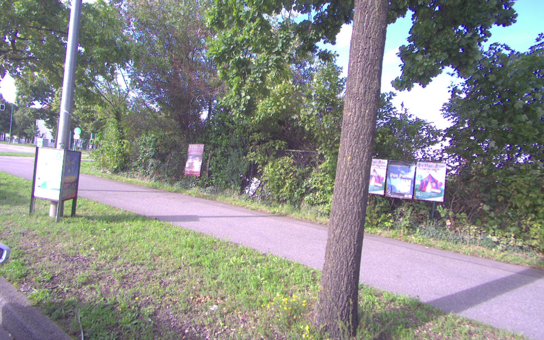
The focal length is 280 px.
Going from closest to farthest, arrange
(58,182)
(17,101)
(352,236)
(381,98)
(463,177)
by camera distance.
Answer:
(381,98) → (58,182) → (352,236) → (463,177) → (17,101)

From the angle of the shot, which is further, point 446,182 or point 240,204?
point 240,204

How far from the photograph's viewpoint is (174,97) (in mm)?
11251

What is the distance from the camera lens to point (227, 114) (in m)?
9.96

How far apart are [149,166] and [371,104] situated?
457 inches

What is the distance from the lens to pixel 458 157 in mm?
6674

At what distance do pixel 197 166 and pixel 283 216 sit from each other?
4.36 meters

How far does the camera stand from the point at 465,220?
6252 mm

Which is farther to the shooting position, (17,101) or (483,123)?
(17,101)

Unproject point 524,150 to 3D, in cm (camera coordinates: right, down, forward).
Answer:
(532, -55, 593)

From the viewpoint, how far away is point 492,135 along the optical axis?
593 centimetres

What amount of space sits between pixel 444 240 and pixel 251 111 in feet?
16.4

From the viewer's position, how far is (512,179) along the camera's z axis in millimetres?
5794

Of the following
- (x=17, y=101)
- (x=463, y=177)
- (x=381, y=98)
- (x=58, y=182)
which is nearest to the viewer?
(x=381, y=98)

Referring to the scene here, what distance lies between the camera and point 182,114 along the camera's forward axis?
10.9 metres

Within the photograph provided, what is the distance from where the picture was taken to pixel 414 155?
711 cm

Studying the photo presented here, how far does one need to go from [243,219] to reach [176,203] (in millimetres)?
2483

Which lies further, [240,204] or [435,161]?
[240,204]

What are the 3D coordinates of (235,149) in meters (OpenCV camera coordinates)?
(-1.34, -0.96, 9.85)

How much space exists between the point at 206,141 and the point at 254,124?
301 centimetres

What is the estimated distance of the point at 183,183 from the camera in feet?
35.3

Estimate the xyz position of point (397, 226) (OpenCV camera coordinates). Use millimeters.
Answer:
(2974, 1121, 6666)

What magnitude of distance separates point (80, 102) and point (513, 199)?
35.9ft
